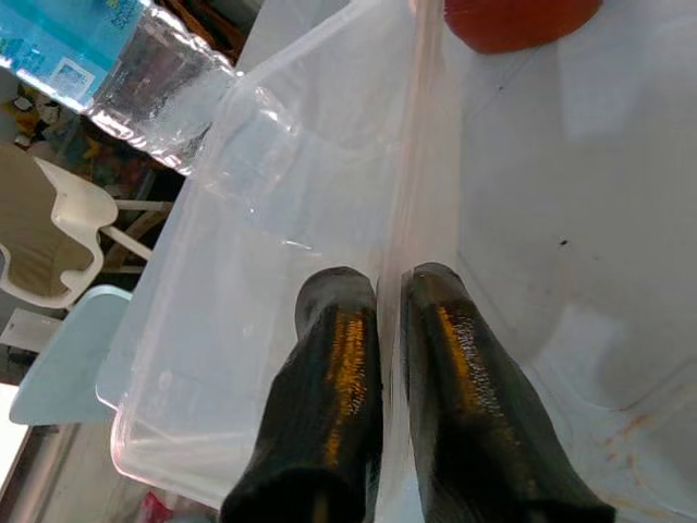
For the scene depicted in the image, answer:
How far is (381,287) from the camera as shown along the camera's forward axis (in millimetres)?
94

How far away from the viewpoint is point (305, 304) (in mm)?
89

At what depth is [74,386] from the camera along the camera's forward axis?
0.88 metres

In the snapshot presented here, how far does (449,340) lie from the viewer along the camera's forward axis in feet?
0.22

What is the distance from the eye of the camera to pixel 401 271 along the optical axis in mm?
93

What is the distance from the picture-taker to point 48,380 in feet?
2.82

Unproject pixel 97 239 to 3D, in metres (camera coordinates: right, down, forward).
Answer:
(-0.600, -0.044, 1.047)

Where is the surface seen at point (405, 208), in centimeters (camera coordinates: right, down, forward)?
(1.2, -1.1, 9.8)

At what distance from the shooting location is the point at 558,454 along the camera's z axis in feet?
0.19

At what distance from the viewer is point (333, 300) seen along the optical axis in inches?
2.99

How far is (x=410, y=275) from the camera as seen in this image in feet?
0.29

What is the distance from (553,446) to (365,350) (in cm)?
2.8

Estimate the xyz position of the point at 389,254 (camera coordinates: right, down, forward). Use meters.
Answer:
(0.009, -0.001, 0.095)

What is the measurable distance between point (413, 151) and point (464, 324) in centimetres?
4.8
